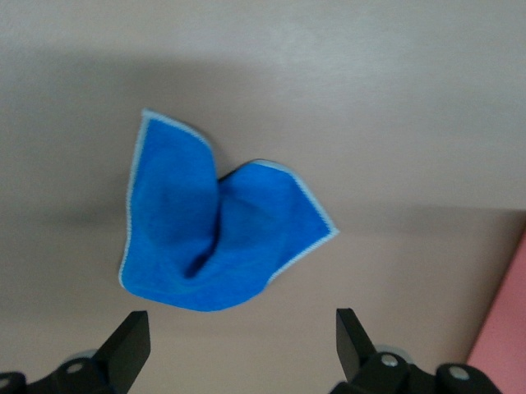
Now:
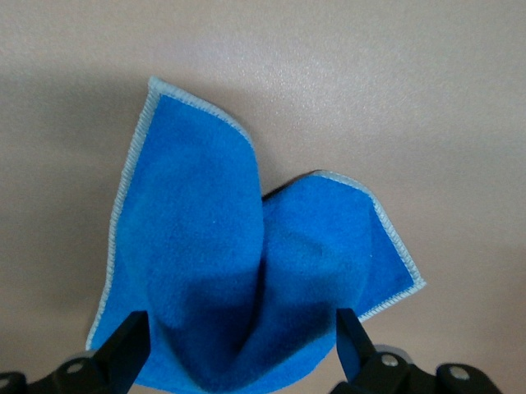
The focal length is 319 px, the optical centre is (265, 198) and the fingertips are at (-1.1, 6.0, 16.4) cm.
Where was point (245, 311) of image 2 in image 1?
[207, 246]
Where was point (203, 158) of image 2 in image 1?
[178, 158]
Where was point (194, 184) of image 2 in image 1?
[173, 174]
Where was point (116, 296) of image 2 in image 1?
[134, 244]
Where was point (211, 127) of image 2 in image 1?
[182, 138]
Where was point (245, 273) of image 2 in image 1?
[205, 225]
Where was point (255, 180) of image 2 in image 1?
[211, 169]
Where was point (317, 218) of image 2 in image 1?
[253, 191]
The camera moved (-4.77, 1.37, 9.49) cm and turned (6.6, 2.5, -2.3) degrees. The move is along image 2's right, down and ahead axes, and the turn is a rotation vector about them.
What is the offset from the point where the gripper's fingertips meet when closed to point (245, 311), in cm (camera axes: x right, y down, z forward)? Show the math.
In image 1: (207, 246)
Lens distortion: small
Corrected for the turn = (207, 246) rotated by (-6.6, -2.5, 2.3) degrees = (188, 282)
Shift in x = 188 − 245 = -57 px
Pixels from centre = 188 − 265 = -77 px
Depth = (focal length × move right − pixels from centre × move ahead) ÷ shift = (319 × (-4.77) − (-77) × 9.49) ÷ (-57) = (-1521.63 − (-730.73)) ÷ (-57) = -790.9 ÷ (-57) = 13.9 cm
Right of the camera = (x − centre x) × depth ÷ focal length = (245 − 265) × 13.9 ÷ 319 = -0.9 cm
Down from the camera = (y − centre y) × depth ÷ focal length = (311 − 198) × 13.9 ÷ 319 = 4.9 cm
Offset = (right, down, depth) − fingertips = (-0.9, 4.9, 13.9) − (-1.1, 6.0, 16.4) = (0.2, -1.1, -2.5) cm
Between the fingers? maybe
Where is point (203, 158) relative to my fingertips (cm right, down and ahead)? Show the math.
In image 1: (178, 158)
Lens distortion: small
Corrected for the turn = (178, 158) rotated by (-6.6, -2.5, 2.3) degrees = (165, 191)
Shift in x = 165 − 203 = -38 px
Pixels from centre = 165 − 265 = -100 px
Depth = (focal length × move right − pixels from centre × move ahead) ÷ shift = (319 × (-4.77) − (-100) × 9.49) ÷ (-38) = (-1521.63 − (-949)) ÷ (-38) = -572.63 ÷ (-38) = 15.1 cm
Right of the camera = (x − centre x) × depth ÷ focal length = (203 − 265) × 15.1 ÷ 319 = -2.9 cm
Down from the camera = (y − centre y) × depth ÷ focal length = (158 − 198) × 15.1 ÷ 319 = -1.9 cm
Offset = (right, down, depth) − fingertips = (-2.9, -1.9, 15.1) − (-1.1, 6.0, 16.4) = (-1.8, -7.9, -1.3) cm
Between the fingers? no
